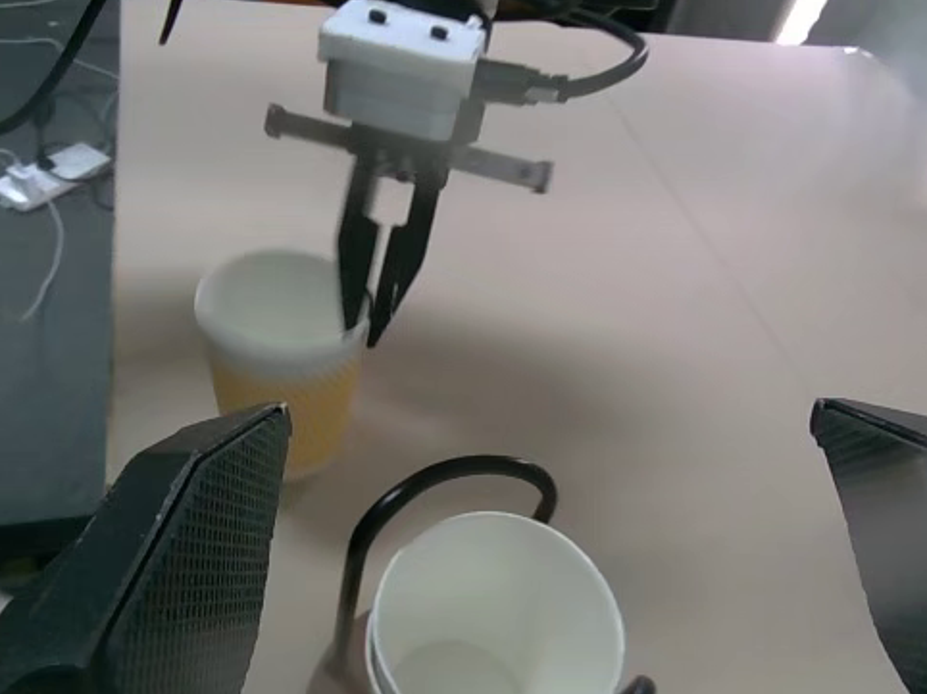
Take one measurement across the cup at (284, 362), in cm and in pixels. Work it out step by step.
True size ≈ 6.2 cm
Edge pixels: (211, 381), (362, 343)
Apparent size = √((362 - 211)² + (381 - 343)²) = 156 px
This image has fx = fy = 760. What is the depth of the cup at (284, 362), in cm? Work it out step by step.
Depth = focal length · true size / apparent size = 760 · 6.2 / 156 = 30.2 cm
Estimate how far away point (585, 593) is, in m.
0.24
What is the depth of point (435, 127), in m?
0.25
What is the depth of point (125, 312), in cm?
39.4
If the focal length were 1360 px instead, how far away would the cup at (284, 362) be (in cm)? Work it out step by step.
Depth = focal length · true size / apparent size = 1360 · 6.2 / 156 = 54.1 cm
